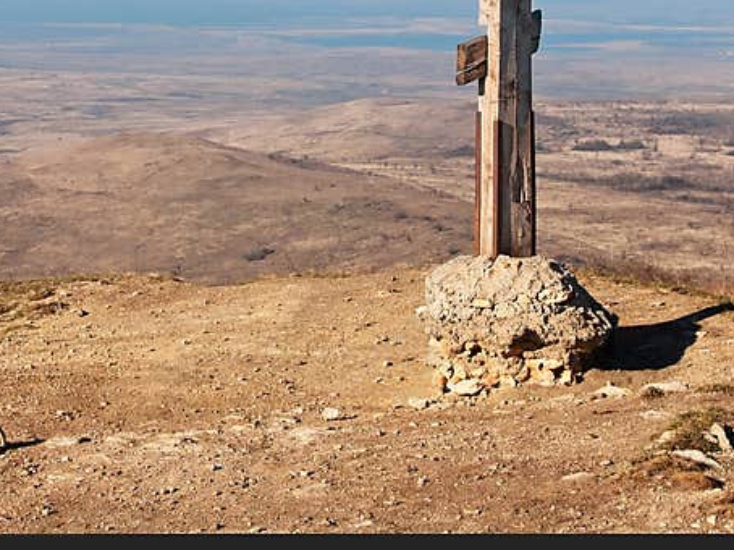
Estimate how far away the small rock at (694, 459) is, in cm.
671.1
